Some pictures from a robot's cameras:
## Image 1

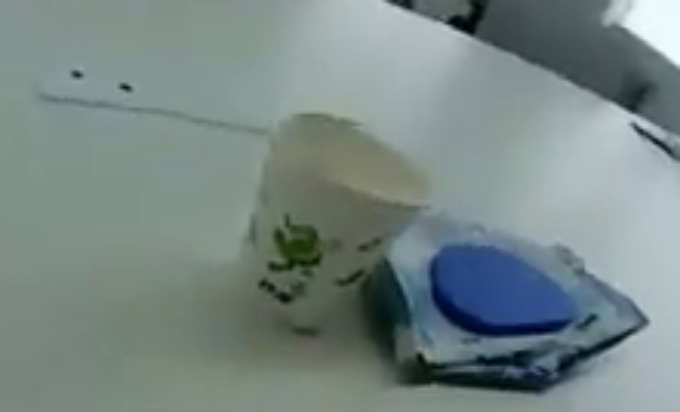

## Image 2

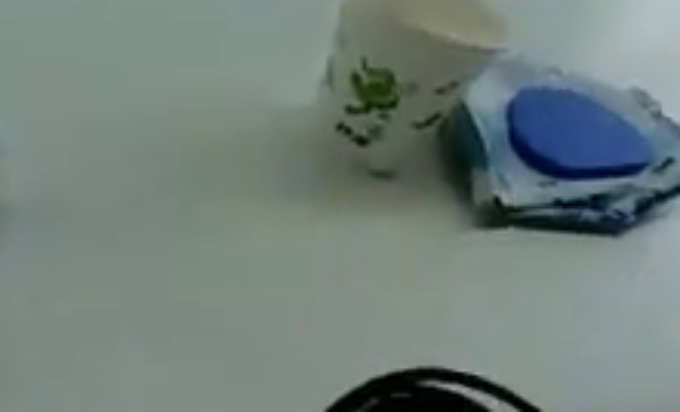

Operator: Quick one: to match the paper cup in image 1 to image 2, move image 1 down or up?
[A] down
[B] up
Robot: [B]
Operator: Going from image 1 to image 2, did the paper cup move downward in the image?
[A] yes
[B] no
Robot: [B]
